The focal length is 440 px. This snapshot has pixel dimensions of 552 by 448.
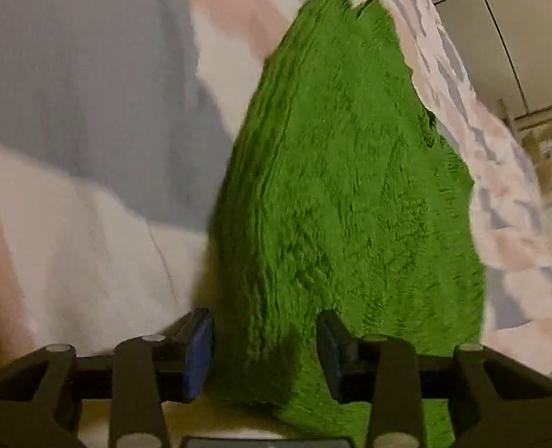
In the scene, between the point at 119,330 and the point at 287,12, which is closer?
the point at 119,330

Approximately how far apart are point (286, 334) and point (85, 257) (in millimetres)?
86

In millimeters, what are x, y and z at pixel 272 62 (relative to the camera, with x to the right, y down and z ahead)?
(-2, -100, 258)

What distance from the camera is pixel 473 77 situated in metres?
2.186

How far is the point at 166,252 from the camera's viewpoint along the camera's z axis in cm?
14.9

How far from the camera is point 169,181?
15.7 centimetres

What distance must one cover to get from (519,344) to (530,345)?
33 millimetres

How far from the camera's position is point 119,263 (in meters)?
0.130

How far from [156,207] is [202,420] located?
0.258 feet

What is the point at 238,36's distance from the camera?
23.4 cm

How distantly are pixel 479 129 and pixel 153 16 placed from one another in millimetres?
1207

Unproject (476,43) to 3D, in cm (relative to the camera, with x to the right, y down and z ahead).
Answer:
(109.1, -97.2, 205.7)

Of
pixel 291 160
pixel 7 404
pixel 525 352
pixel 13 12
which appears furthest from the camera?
pixel 525 352

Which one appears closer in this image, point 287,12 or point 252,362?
point 252,362

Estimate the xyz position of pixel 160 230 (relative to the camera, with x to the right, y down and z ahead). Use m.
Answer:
(-0.040, 0.002, 0.149)

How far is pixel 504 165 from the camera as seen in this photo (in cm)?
114.2

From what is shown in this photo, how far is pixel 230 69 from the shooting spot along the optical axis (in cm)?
21.5

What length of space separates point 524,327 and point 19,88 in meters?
0.901

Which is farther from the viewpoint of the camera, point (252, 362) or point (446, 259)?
point (446, 259)

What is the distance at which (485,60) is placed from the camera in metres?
2.108

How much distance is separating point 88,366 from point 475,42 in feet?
8.148

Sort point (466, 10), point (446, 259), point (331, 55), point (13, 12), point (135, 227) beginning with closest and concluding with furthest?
point (13, 12)
point (135, 227)
point (331, 55)
point (446, 259)
point (466, 10)

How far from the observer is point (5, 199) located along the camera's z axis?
0.101 meters
